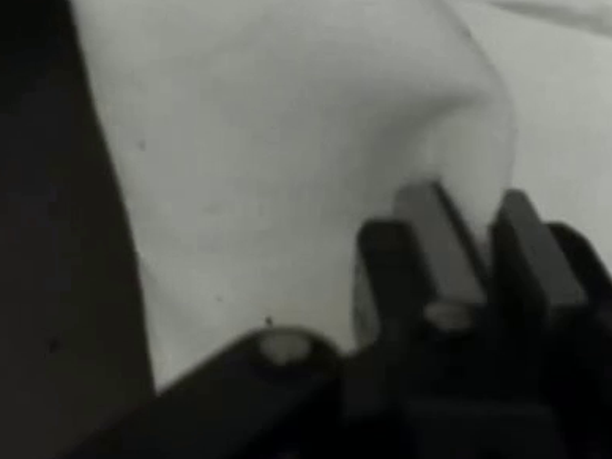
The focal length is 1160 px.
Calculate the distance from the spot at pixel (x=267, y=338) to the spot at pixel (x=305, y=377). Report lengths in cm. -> about 0.7 cm
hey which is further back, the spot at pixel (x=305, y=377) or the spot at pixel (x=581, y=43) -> the spot at pixel (x=581, y=43)
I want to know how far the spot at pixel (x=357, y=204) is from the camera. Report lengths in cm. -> about 17.8 cm
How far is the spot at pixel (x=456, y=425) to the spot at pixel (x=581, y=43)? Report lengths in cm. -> about 11.3 cm
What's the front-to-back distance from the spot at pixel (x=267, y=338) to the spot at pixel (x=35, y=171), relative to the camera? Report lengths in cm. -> about 9.8 cm
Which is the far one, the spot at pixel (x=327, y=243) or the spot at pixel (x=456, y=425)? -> the spot at pixel (x=327, y=243)
